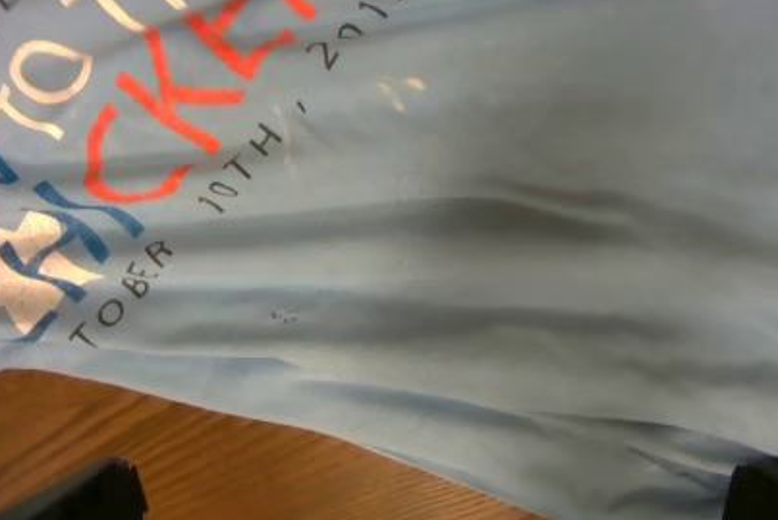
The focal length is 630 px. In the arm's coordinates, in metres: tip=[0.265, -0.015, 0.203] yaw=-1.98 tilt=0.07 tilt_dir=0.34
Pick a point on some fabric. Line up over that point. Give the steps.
Fabric: pixel (547, 200)
Where the gripper would land: (457, 169)
Gap right in the picture ≈ 0.042 m
Gap up in the picture ≈ -0.013 m
Picture right, in the arm's axes = (cos(yaw), sin(yaw)) = (cos(-1.98), sin(-1.98)) = (-0.398, -0.917)
Picture up, in the arm's axes = (-sin(yaw), cos(yaw)) = (0.917, -0.398)
Move = gap right · picture right + gap up · picture up = 0.042 · (-0.398, -0.917) + (-0.013) · (0.917, -0.398) = (-0.029, -0.033) m
New position = tip + move = (0.265, -0.015) + (-0.029, -0.033) = (0.236, -0.048) m
Length of the move = √((-0.029)² + (-0.033)²) = 0.044 m
Lined up to begin with (within 0.02 m)? 0.044 ≥ 0.02, so no
